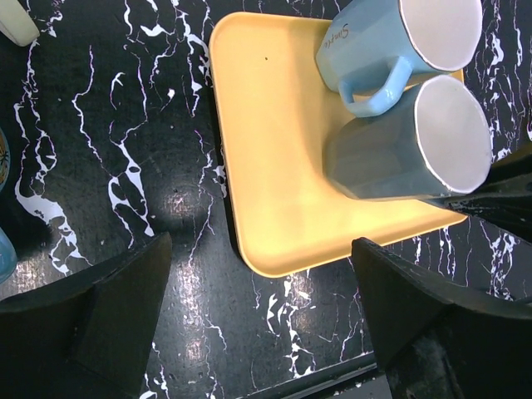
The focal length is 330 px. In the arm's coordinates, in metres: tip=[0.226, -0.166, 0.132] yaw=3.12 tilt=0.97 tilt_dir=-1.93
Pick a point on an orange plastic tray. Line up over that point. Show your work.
Orange plastic tray: at (296, 224)
Spot straight below the gripper: (197, 229)
Offset right in the image ≈ 0.089 m
Offset up in the image ≈ 0.004 m
Image right, in the arm's axes = (cos(yaw), sin(yaw)) = (cos(3.12), sin(3.12)) = (-1.000, 0.022)
Image up, in the arm's axes = (-sin(yaw), cos(yaw)) = (-0.022, -1.000)
Move = offset right × image right + offset up × image up = 0.089 × (-1.000, 0.022) + 0.004 × (-0.022, -1.000) = (-0.089, -0.002) m
New position = tip + move = (0.226, -0.166) + (-0.089, -0.002) = (0.137, -0.168) m
Length of the move = √((-0.089)² + (-0.002)²) = 0.089 m
Lined up to begin with (within 0.02 m)? 0.089 ≥ 0.02, so no
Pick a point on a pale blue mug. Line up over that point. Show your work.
Pale blue mug: at (379, 43)
Spot straight below the gripper: (197, 229)
Offset right in the image ≈ 0.099 m
Offset up in the image ≈ 0.131 m
Image right, in the arm's axes = (cos(yaw), sin(yaw)) = (cos(3.12), sin(3.12)) = (-1.000, 0.022)
Image up, in the arm's axes = (-sin(yaw), cos(yaw)) = (-0.022, -1.000)
Move = offset right × image right + offset up × image up = 0.099 × (-1.000, 0.022) + 0.131 × (-0.022, -1.000) = (-0.102, -0.129) m
New position = tip + move = (0.226, -0.166) + (-0.102, -0.129) = (0.124, -0.295) m
Length of the move = √((-0.102)² + (-0.129)²) = 0.164 m
Lined up to begin with (within 0.02 m)? 0.164 ≥ 0.02, so no
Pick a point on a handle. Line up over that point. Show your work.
Handle: at (386, 97)
Spot straight below the gripper: (197, 229)
Offset right in the image ≈ 0.099 m
Offset up in the image ≈ 0.092 m
Image right, in the arm's axes = (cos(yaw), sin(yaw)) = (cos(3.12), sin(3.12)) = (-1.000, 0.022)
Image up, in the arm's axes = (-sin(yaw), cos(yaw)) = (-0.022, -1.000)
Move = offset right × image right + offset up × image up = 0.099 × (-1.000, 0.022) + 0.092 × (-0.022, -1.000) = (-0.101, -0.090) m
New position = tip + move = (0.226, -0.166) + (-0.101, -0.090) = (0.125, -0.256) m
Length of the move = √((-0.101)² + (-0.090)²) = 0.135 m
Lined up to begin with (within 0.02 m)? 0.135 ≥ 0.02, so no
